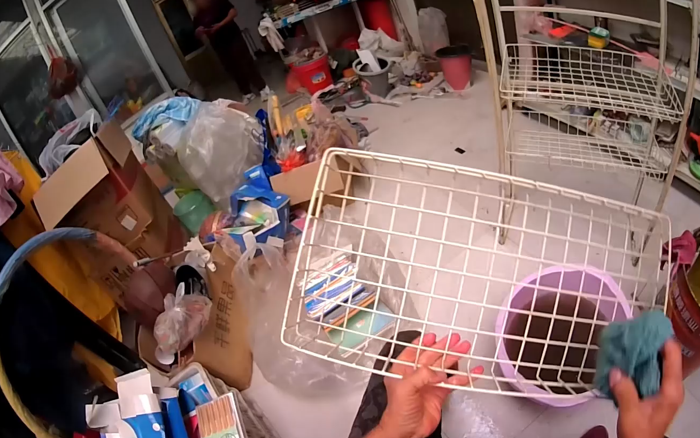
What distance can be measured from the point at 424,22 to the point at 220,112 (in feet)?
5.493

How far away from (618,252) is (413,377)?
1.084 ft

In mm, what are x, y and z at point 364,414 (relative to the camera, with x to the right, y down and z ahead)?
(20, 282, 415)

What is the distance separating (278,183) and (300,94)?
5.635 feet

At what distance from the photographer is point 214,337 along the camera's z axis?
948mm

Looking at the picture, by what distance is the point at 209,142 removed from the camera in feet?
4.167

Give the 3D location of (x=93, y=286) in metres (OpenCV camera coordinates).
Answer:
(-1.218, 0.309, 1.180)

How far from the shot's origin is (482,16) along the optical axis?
0.570 m

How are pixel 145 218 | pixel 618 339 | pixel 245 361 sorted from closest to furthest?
1. pixel 618 339
2. pixel 245 361
3. pixel 145 218

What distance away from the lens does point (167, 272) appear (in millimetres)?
1018

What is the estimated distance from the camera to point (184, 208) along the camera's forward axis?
5.285ft

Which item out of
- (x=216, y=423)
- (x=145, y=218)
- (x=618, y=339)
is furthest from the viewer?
(x=145, y=218)

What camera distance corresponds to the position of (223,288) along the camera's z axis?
1.116 meters

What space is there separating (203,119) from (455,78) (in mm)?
1566

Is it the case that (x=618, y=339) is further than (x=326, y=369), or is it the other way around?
(x=326, y=369)

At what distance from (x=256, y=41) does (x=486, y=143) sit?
4.814 metres

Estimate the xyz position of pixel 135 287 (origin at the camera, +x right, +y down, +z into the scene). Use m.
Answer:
(-0.687, 0.214, 0.873)

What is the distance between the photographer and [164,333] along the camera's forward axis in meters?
0.782

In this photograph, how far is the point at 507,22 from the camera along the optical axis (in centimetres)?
126.5

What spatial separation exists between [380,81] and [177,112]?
131.9 centimetres

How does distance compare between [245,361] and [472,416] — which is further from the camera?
[245,361]

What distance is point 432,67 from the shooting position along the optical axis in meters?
2.182
